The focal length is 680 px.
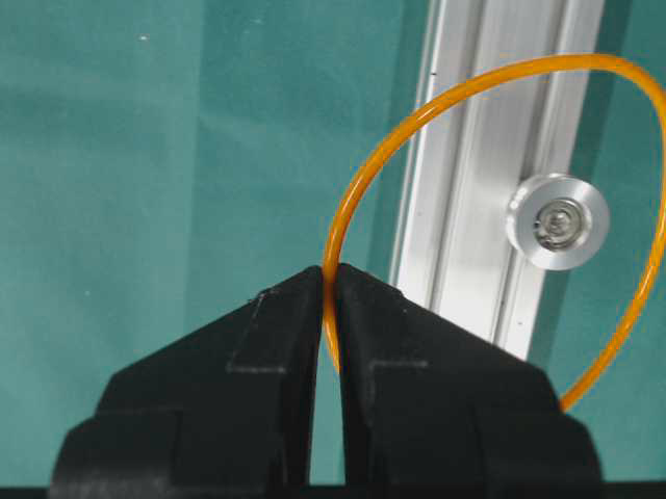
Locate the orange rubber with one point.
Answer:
(415,115)

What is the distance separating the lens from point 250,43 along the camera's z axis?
0.904 feet

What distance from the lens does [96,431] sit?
0.07 m

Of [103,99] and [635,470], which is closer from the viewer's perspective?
[103,99]

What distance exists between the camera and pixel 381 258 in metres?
0.31

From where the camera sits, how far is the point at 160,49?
0.28m

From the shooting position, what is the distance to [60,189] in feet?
0.96

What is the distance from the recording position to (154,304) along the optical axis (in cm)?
31.0

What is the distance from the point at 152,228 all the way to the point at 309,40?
106 mm

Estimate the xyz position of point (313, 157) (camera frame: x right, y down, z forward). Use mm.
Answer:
(-6, -44, 291)

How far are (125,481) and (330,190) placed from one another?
0.24m

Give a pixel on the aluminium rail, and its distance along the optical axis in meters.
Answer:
[479, 187], 0.267 meters

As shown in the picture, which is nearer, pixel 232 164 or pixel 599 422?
pixel 232 164

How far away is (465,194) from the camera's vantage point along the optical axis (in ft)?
0.88

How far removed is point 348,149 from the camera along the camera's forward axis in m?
0.29

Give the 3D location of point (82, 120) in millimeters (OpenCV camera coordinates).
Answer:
(-103, -59, 283)

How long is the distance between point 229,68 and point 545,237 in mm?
143

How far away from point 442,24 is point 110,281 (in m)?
0.18
